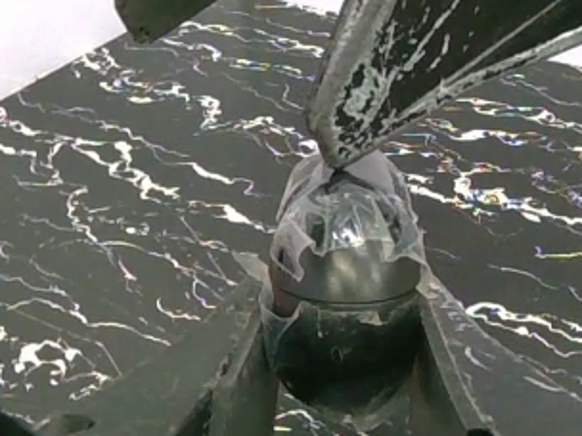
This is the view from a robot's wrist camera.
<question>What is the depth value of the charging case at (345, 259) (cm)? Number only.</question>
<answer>10.9</answer>
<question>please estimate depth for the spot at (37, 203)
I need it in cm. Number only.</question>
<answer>66.5</answer>
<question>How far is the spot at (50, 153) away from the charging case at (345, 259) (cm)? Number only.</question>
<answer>66.4</answer>
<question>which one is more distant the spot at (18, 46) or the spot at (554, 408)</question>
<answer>spot at (18, 46)</answer>
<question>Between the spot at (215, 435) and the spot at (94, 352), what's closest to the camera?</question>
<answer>spot at (215, 435)</answer>
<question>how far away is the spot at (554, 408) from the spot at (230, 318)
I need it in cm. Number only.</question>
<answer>5.2</answer>
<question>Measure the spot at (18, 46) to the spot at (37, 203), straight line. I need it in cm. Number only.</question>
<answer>24.1</answer>
